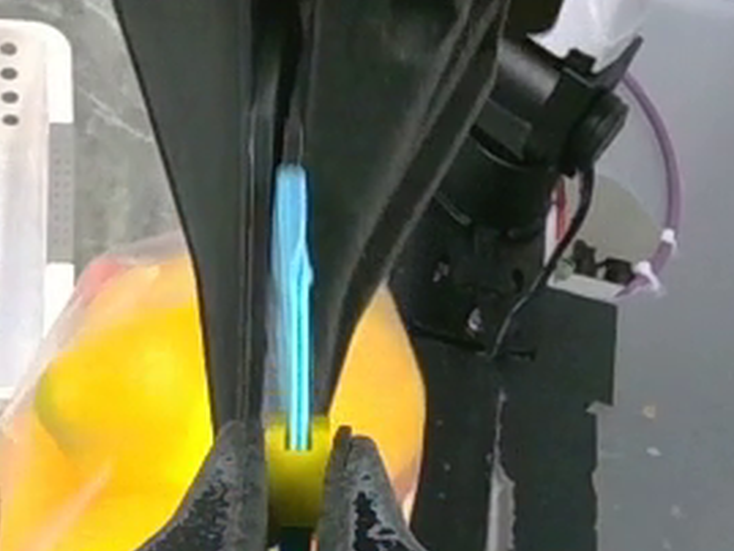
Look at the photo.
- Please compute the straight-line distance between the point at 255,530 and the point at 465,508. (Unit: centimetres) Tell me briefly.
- Somewhere around 46.2 cm.
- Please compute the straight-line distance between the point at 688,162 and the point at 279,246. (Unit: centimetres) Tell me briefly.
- Somewhere around 63.0 cm.
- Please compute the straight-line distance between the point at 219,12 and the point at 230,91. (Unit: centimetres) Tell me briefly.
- Somewhere around 1.0 cm.
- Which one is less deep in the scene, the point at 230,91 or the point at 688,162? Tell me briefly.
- Closer: the point at 230,91
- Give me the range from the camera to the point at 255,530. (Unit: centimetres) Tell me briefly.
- It's 10.7 cm away.
